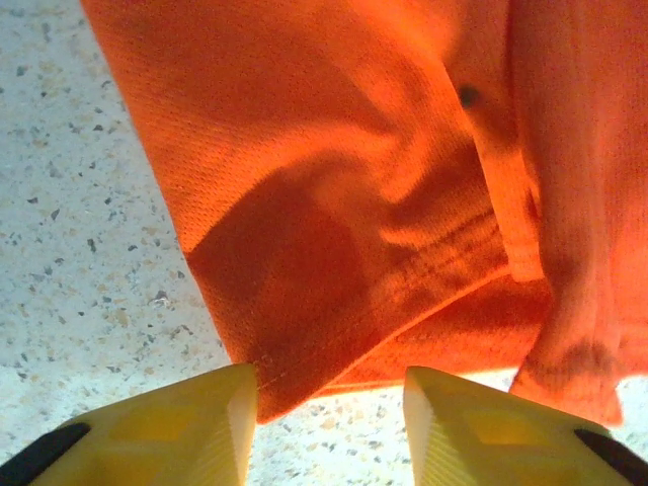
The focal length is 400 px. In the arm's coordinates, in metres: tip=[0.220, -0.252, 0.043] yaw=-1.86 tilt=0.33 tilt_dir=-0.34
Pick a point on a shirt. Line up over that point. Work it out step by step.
Shirt: pixel (334, 203)
Going straight down, the gripper lands at: (328, 351)
Error right in the picture ≈ 0.002 m
Error up in the picture ≈ 0.041 m
Picture right, in the arm's axes = (cos(yaw), sin(yaw)) = (cos(-1.86), sin(-1.86)) = (-0.285, -0.958)
Picture up, in the arm's axes = (-sin(yaw), cos(yaw)) = (0.958, -0.285)
Move = error right · picture right + error up · picture up = 0.002 · (-0.285, -0.958) + 0.041 · (0.958, -0.285) = (0.039, -0.014) m
Goal = tip + move = (0.220, -0.252) + (0.039, -0.014) = (0.259, -0.266) m
Length of the move = √(0.039² + (-0.014)²) = 0.041 m
Lined up before moving (within 0.02 m)? 0.041 ≥ 0.02, so no
